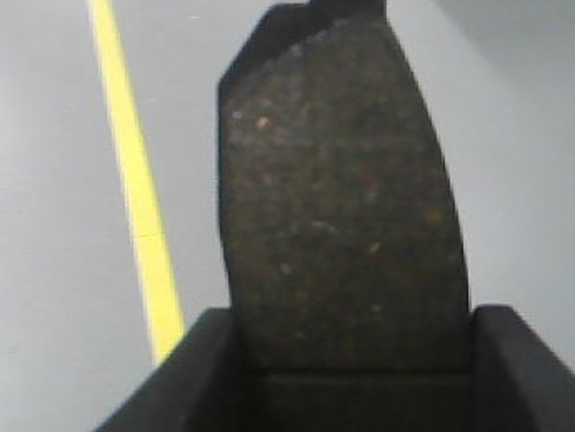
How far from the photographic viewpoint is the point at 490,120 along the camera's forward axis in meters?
2.005

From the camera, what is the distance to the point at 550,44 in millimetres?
2328

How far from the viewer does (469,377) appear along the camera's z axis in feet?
0.377

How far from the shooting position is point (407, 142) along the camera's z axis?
11.2 cm

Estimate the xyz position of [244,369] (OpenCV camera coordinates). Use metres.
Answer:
(-0.006, 0.021, 0.118)

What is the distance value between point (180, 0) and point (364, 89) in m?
2.452

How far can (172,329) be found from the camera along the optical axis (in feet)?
4.770

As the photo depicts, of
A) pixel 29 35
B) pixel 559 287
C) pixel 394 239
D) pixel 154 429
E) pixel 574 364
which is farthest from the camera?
pixel 29 35

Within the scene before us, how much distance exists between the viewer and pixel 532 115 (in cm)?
202.2

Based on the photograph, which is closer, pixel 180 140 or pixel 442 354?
pixel 442 354

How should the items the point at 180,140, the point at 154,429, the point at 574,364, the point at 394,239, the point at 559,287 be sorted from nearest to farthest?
the point at 154,429
the point at 394,239
the point at 574,364
the point at 559,287
the point at 180,140

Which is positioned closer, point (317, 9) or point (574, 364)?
point (317, 9)

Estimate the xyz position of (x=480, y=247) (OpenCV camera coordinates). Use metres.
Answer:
(0.390, 0.065, 1.637)

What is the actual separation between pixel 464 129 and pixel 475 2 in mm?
759

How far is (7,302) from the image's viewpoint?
1505 mm

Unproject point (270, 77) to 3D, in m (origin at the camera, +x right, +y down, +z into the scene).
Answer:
(-0.002, -0.019, 0.113)

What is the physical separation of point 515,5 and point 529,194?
39.21 inches

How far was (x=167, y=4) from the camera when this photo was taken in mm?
2446

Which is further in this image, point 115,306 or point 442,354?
point 115,306

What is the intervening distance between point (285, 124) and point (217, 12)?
93.49 inches

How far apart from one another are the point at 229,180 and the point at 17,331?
142.3 cm

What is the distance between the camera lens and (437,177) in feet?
0.368
